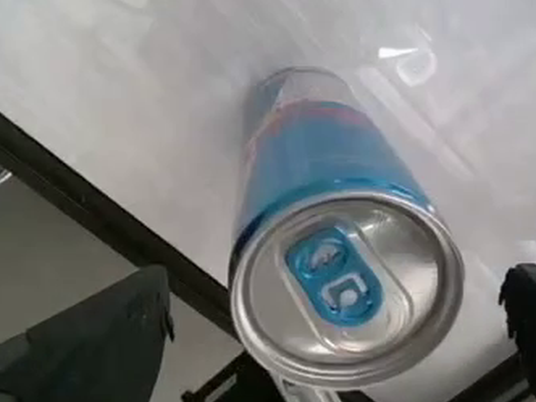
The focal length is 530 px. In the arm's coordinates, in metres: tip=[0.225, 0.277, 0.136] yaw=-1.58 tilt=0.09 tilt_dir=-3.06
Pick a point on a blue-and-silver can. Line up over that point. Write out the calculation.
Blue-and-silver can: pixel (335, 268)
Going straight down, the gripper lands at: (339, 260)
Offset right in the image: about -0.001 m
Offset up in the image: about -0.003 m
Image right, in the arm's axes = (cos(yaw), sin(yaw)) = (cos(-1.58), sin(-1.58)) = (-0.009, -1.000)
Image up, in the arm's axes = (-sin(yaw), cos(yaw)) = (1.000, -0.009)
Move = offset right * image right + offset up * image up = -0.001 * (-0.009, -1.000) + (-0.003) * (1.000, -0.009) = (-0.003, 0.001) m
Goal = tip + move = (0.225, 0.277) + (-0.003, 0.001) = (0.222, 0.278) m
Length of the move = sqrt((-0.003)^2 + 0.001^2) = 0.003 m
Lined up to begin with (within 0.02 m)? 0.003 < 0.02, so yes
